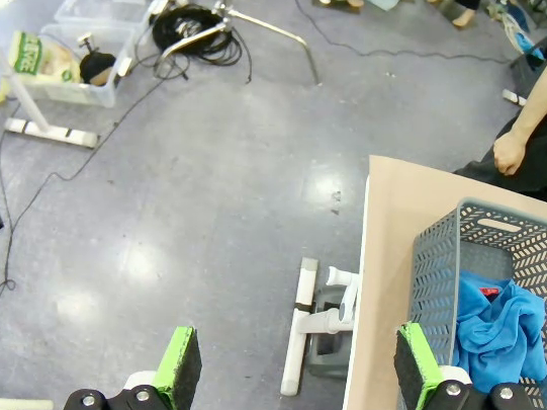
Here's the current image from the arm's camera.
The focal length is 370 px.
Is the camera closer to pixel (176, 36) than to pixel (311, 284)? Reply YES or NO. NO.
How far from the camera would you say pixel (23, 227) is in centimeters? 125 centimetres.
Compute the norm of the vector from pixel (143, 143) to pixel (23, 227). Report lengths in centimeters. 62 centimetres.
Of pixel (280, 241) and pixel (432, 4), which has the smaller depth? Pixel (280, 241).
